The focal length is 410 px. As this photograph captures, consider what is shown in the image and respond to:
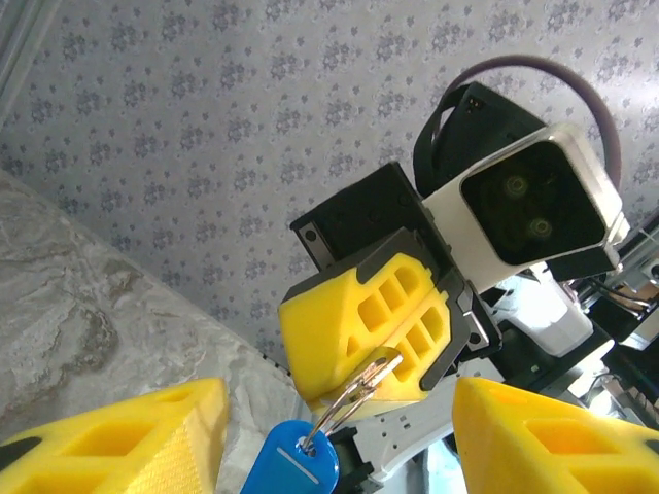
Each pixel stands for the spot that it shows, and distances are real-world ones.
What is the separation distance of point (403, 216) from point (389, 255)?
0.032 metres

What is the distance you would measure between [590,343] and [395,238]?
392 mm

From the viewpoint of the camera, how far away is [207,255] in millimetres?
778

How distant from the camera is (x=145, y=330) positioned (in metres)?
0.614

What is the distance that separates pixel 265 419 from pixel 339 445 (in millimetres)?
191

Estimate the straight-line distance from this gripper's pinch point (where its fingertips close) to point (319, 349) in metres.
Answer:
0.029

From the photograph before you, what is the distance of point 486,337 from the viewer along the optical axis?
187 mm

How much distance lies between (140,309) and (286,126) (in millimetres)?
384

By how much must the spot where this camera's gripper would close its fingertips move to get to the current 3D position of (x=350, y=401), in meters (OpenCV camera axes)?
(0.003, 0.008, 0.020)

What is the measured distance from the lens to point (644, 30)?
2.008ft

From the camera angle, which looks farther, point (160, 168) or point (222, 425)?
point (160, 168)

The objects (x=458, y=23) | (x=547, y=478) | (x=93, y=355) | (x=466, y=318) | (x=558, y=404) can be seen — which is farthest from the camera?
(x=458, y=23)

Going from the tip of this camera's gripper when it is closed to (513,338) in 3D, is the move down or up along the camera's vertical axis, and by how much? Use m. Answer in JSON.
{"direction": "down", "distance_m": 0.073}

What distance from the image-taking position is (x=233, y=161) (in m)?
0.714

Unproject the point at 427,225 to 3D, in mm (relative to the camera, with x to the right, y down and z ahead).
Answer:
(39, -9, 167)

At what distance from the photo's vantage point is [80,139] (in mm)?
715

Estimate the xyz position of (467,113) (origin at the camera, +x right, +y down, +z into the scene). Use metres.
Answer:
(0.073, -0.073, 0.219)

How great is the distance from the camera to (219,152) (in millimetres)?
711

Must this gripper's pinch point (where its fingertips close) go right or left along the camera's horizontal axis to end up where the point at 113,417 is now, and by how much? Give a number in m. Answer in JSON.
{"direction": "left", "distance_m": 0.040}

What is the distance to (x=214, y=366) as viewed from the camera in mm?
653

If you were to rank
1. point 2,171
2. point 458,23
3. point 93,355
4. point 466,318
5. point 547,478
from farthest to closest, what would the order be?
point 2,171, point 458,23, point 93,355, point 466,318, point 547,478

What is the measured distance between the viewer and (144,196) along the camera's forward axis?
0.745 m

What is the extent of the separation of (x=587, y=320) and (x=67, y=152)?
84.8 cm

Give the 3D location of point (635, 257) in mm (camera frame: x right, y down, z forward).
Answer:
(530, 18, 703)

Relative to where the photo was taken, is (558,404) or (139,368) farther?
(139,368)

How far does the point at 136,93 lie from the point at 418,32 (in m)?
0.478
